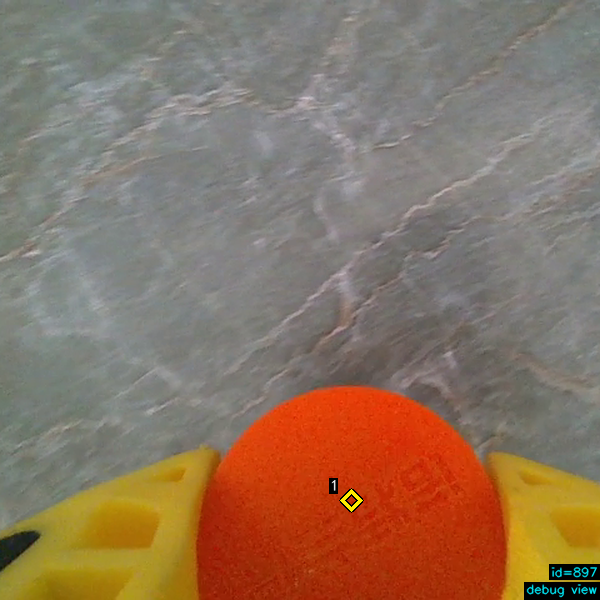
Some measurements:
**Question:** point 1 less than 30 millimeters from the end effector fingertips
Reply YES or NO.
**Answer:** YES

